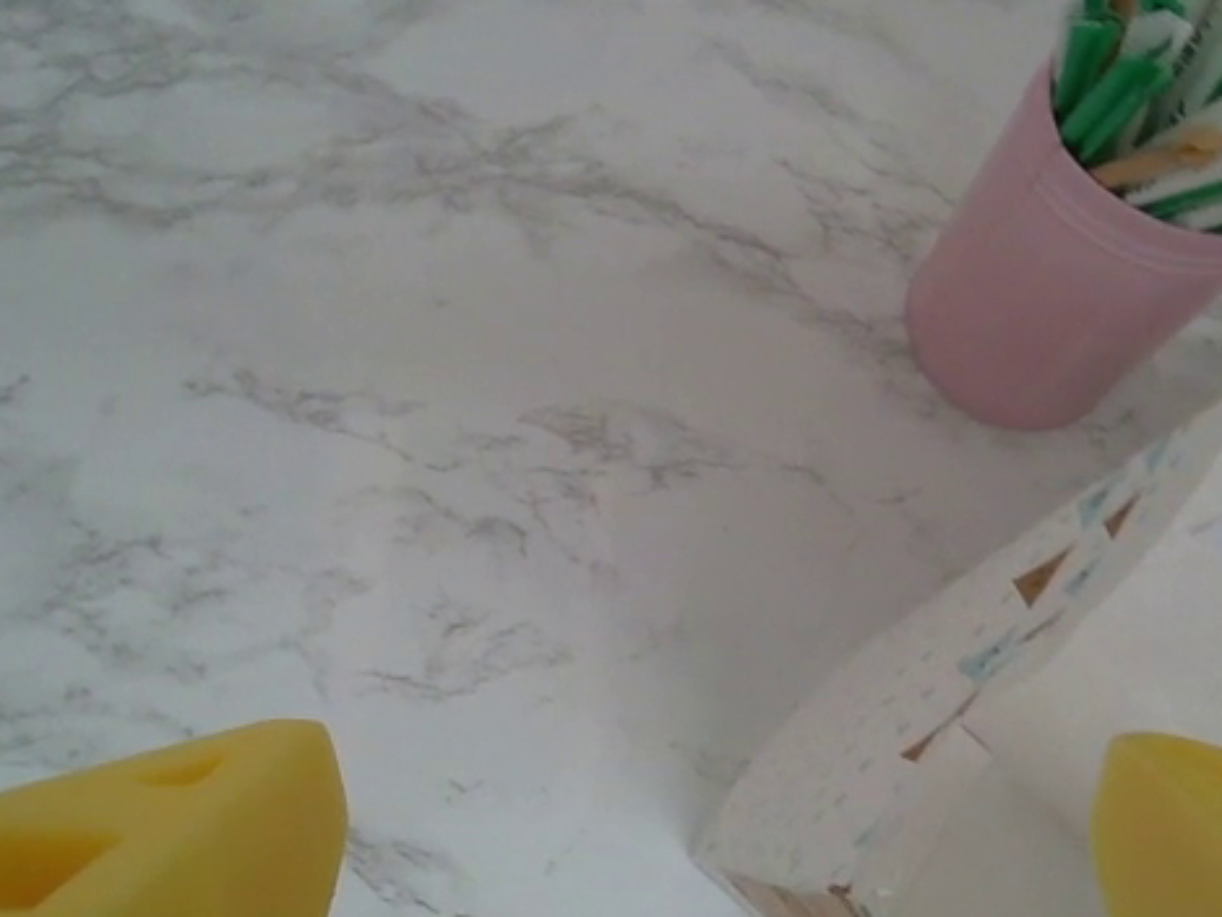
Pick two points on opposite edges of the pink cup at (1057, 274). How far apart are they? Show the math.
Real size ≈ 9.5 cm
Edge pixels: (960, 208), (1160, 345)
Apparent size = √((1160 - 960)² + (345 - 208)²) = 242 px
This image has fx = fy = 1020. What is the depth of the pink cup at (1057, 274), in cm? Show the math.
Depth = focal length · real size / apparent size = 1020 · 9.5 / 242 = 40.0 cm
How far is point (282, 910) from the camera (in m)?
0.084
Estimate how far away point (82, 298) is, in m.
0.433
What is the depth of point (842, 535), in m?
0.439
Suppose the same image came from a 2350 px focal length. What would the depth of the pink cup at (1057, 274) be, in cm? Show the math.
Depth = focal length · real size / apparent size = 2350 · 9.5 / 242 = 92.3 cm
